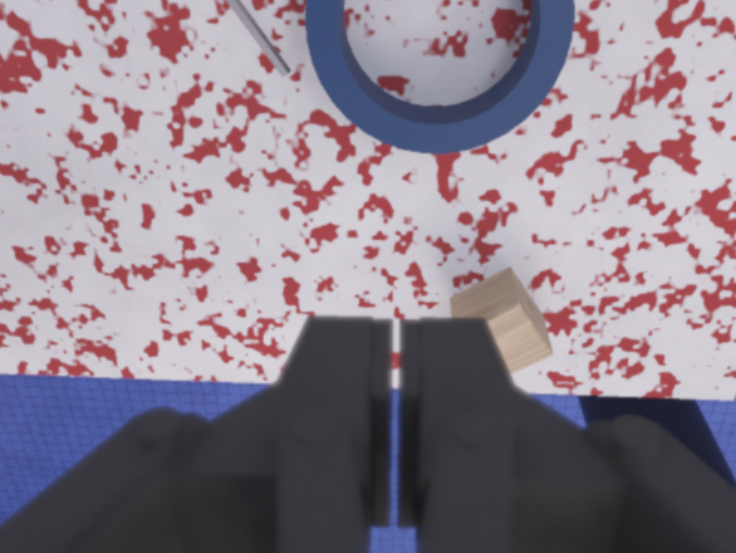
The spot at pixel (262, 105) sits 30.8 cm from the camera.
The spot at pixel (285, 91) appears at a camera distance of 30.4 cm.
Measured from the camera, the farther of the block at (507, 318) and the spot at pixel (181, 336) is the spot at pixel (181, 336).
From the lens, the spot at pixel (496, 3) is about 27.9 cm away.
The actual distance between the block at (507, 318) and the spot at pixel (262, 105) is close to 14.4 cm.
